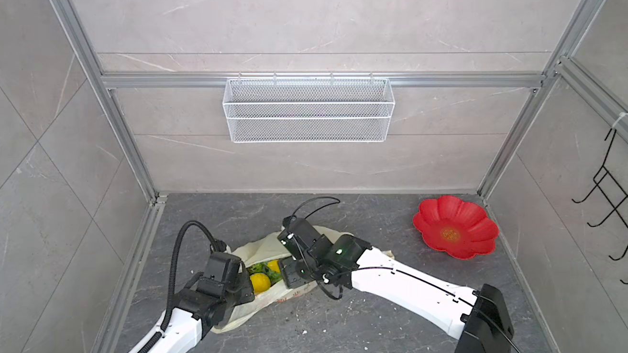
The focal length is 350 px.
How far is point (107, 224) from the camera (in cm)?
100.9
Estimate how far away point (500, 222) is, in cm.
121.4
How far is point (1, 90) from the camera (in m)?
0.651
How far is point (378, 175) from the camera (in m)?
1.215
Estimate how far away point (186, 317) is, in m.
0.559
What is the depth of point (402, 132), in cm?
108.2
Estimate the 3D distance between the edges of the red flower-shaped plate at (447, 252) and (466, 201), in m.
0.202
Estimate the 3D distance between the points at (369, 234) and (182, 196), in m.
0.657
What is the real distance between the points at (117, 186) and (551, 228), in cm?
124.4
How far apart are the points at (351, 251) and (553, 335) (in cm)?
75.6
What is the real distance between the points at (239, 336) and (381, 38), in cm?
83.6
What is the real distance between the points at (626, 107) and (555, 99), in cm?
23.8
